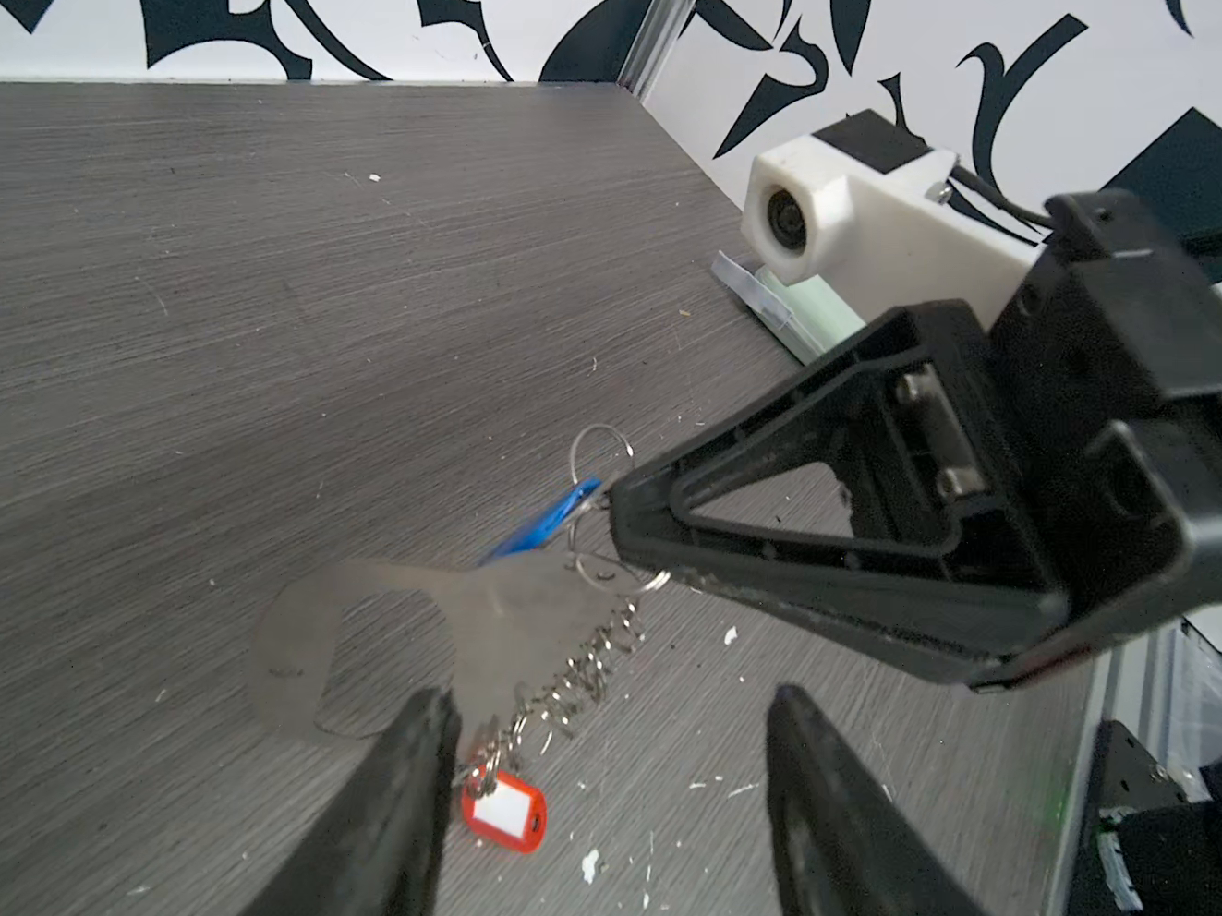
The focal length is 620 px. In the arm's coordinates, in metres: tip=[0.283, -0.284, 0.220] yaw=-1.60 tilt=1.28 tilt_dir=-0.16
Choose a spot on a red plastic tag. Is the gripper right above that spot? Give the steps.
Red plastic tag: at (504, 817)
Going straight down, the gripper lands at: (369, 910)
Offset right in the image ≈ 0.045 m
Offset up in the image ≈ 0.028 m
Image right, in the arm's axes = (cos(yaw), sin(yaw)) = (cos(-1.60), sin(-1.60)) = (-0.029, -1.000)
Image up, in the arm's axes = (-sin(yaw), cos(yaw)) = (1.000, -0.029)
Move = offset right · image right + offset up · image up = 0.045 · (-0.029, -1.000) + 0.028 · (1.000, -0.029) = (0.027, -0.046) m
New position = tip + move = (0.283, -0.284) + (0.027, -0.046) = (0.310, -0.330) m
Distance to move = √(0.027² + (-0.046)²) = 0.053 m
Lined up (within 0.02 m)? 0.053 ≥ 0.02, so no
